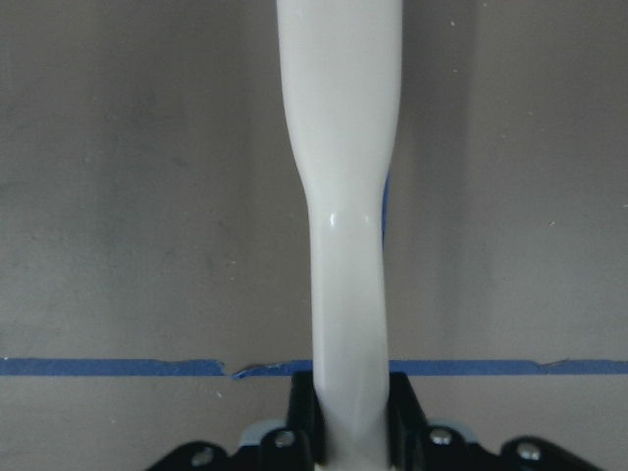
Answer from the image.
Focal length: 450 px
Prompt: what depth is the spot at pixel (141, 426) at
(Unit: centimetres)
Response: About 26.2 centimetres.

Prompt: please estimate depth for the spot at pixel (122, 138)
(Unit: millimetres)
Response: 237 millimetres from the camera.

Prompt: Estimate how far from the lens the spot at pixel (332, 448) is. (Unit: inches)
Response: It's 5.2 inches away.

